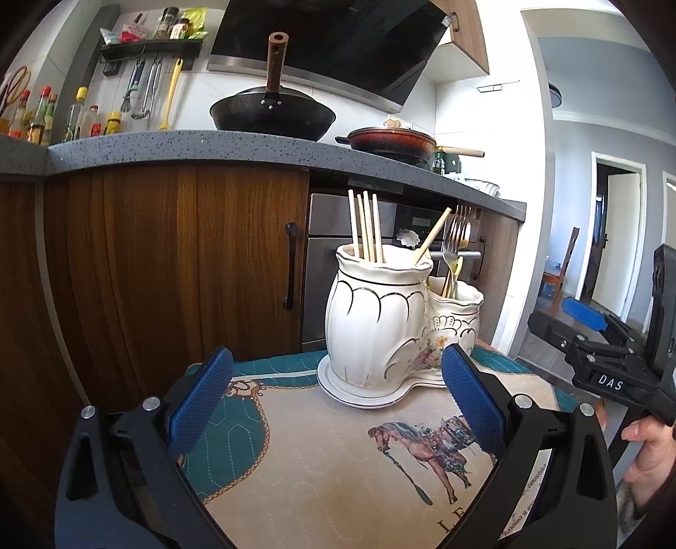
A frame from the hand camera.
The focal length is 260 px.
What is the direct line distance between the white double-pot holder seen at (380,325) and the surface at (421,113)? Answer in cm. Return JSON.
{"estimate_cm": 144.4}
quick q: the white double-pot holder seen at (380,325) under 40 centimetres from the cam? Return JSON.
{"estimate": true}
What's the distance to the surface at (170,209) from the camera position? Answer in cm. Return JSON.
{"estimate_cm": 31.3}
Roughly how far is the surface at (170,209) from the surface at (478,88) in the actual scene? Answer in cm. Return JSON.
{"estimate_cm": 149.0}
How far does the camera sit from the surface at (331,178)? Answer in cm. Return JSON.
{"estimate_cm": 51.6}
For my depth test, please say which of the surface at (483,218) and the surface at (135,248) is the farther object. Return JSON.
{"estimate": "surface at (483,218)"}
Estimate the camera's range to the surface at (478,88). Answer in cm. Return JSON.
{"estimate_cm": 95.1}
